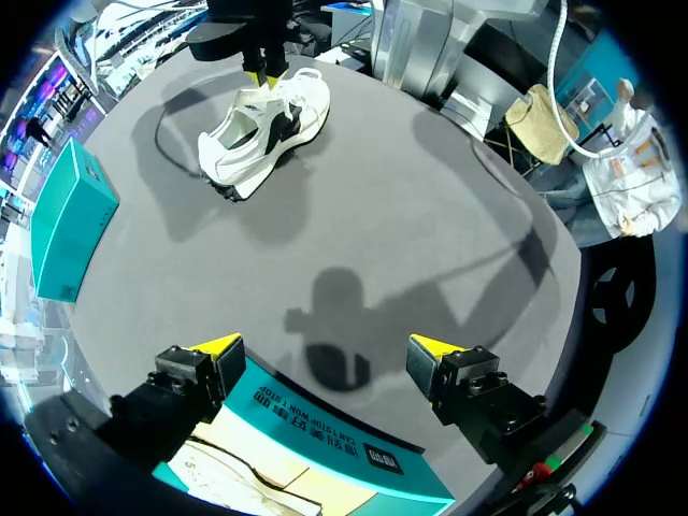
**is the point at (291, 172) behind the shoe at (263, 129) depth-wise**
yes

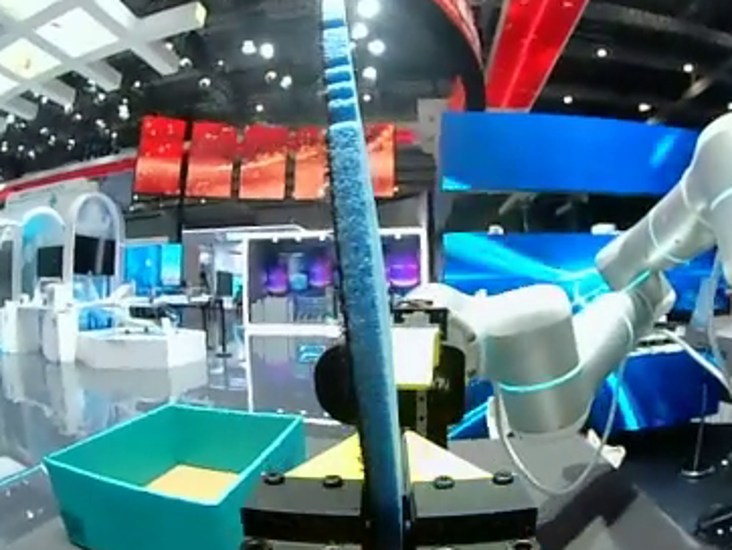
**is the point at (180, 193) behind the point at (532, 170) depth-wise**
yes

